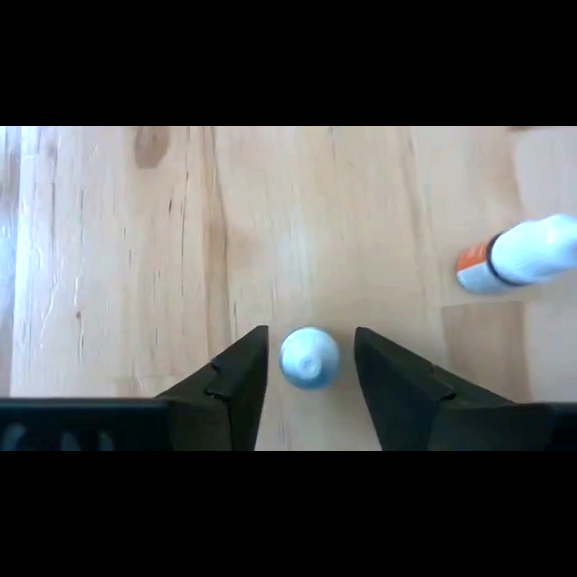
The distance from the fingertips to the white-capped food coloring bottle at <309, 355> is 3.5 cm.
